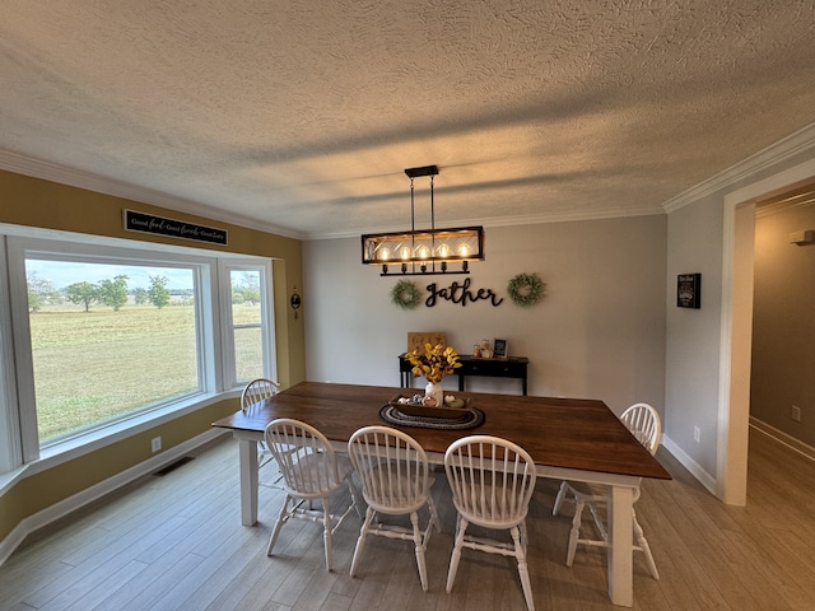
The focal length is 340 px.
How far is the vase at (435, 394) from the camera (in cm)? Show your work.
Opposite edges: (437, 382), (437, 407)
Physical size ≈ 17.7 cm
Apparent size = 407 - 382 = 25 px
Depth = focal length * physical size / apparent size = 340 * 17.7 / 25 = 240.7 cm
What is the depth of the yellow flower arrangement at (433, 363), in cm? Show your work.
Opposite edges: (411, 373), (456, 351)
Physical size ≈ 34.4 cm
Apparent size = sqrt((456 - 411)^2 + (373 - 351)^2) = 50 px
Depth = focal length * physical size / apparent size = 340 * 34.4 / 50 = 233.9 cm
